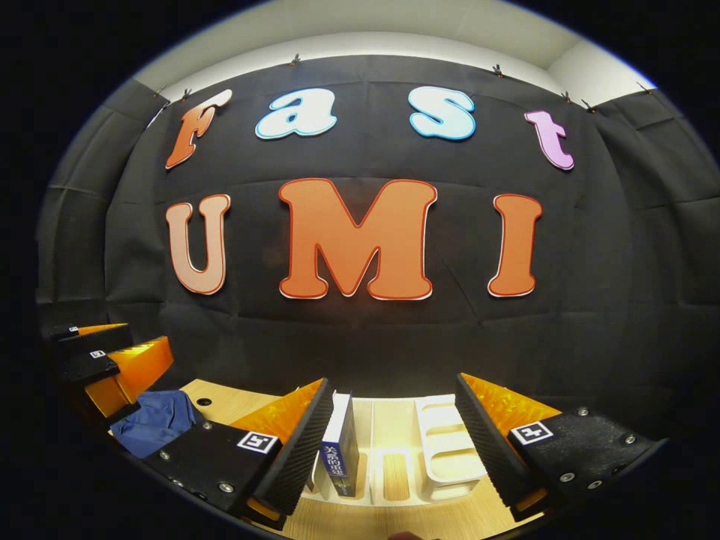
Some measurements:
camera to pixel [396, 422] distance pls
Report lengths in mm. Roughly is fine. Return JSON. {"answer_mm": 386}
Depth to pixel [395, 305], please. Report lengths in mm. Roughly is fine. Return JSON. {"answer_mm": 561}
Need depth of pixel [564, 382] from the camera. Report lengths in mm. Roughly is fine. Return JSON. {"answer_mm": 553}
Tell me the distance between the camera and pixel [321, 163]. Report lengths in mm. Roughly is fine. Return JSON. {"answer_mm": 545}
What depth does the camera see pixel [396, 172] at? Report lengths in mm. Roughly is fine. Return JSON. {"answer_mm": 532}
